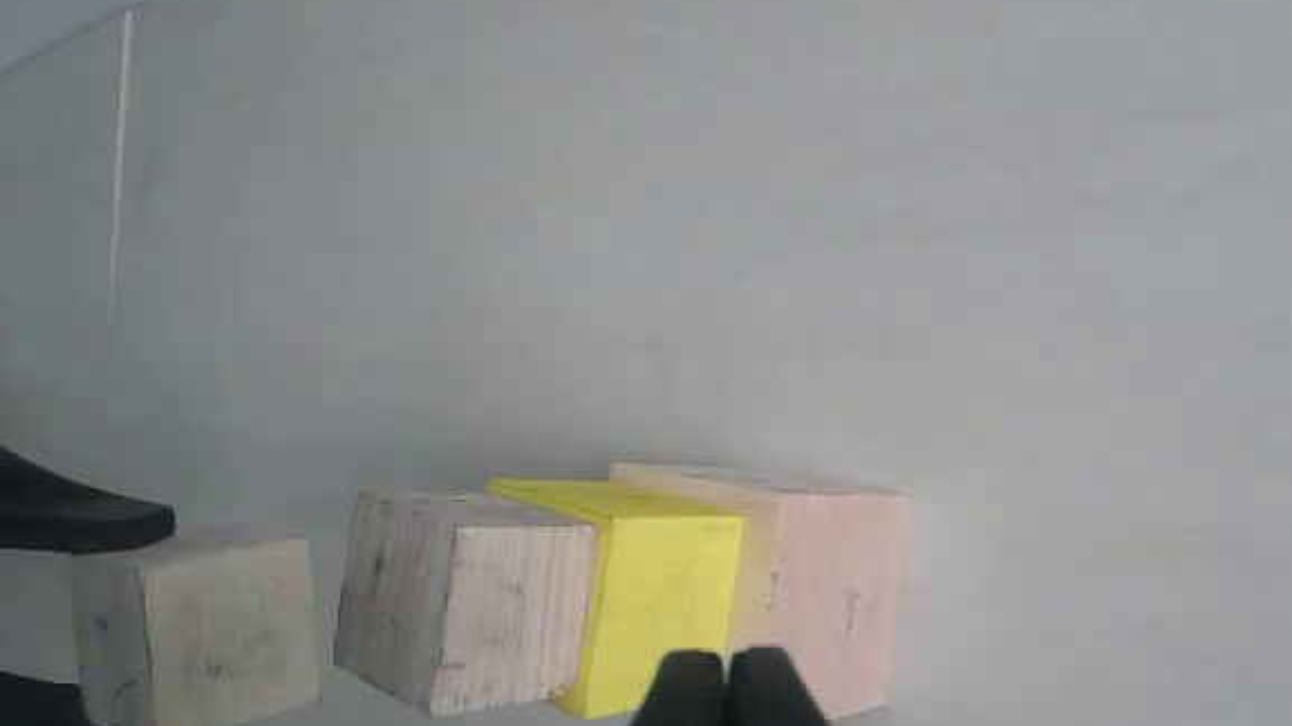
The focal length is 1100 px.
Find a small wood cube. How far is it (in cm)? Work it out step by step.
Location: (464, 585)
Edges: (343, 587), (585, 622)
Size in pixels = √((585 - 343)² + (622 - 587)²) = 245 px
Physical size ≈ 7.1 cm
Distance = focal length · physical size / size in pixels = 1100 · 7.1 / 245 = 31.9 cm
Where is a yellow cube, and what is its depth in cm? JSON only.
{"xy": [668, 552], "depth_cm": 35.1}
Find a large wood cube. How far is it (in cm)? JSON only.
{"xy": [822, 552], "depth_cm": 39.1}
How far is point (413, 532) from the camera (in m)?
0.31
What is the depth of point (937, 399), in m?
0.42
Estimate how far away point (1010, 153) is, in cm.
40.7
